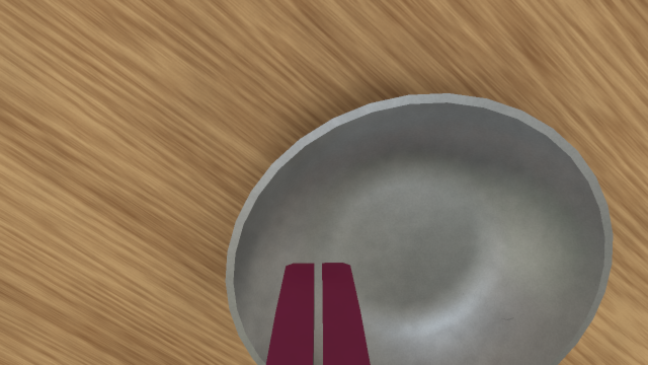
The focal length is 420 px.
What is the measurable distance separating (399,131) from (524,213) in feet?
0.22

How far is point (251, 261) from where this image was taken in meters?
0.17

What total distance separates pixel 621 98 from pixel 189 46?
175mm

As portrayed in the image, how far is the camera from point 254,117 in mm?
173

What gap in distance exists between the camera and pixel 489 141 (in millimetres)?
160

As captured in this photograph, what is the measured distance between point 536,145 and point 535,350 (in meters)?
0.09

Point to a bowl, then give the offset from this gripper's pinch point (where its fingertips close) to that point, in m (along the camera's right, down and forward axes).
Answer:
(431,233), offset (0.050, 0.000, 0.080)

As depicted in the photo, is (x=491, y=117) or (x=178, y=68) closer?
(x=491, y=117)

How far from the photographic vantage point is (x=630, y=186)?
0.19m

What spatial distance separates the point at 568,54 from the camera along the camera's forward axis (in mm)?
167

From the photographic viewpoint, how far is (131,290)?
201mm

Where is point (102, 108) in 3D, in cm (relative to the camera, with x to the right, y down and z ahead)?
(-8.9, -3.0, 17.0)

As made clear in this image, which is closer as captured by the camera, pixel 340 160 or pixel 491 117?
pixel 491 117

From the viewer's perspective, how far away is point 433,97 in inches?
5.39

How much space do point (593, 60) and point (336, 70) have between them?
102 mm

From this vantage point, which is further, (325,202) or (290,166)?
(325,202)

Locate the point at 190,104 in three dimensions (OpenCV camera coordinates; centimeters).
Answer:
(-5.4, -3.1, 17.0)

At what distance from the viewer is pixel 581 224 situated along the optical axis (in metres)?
0.16
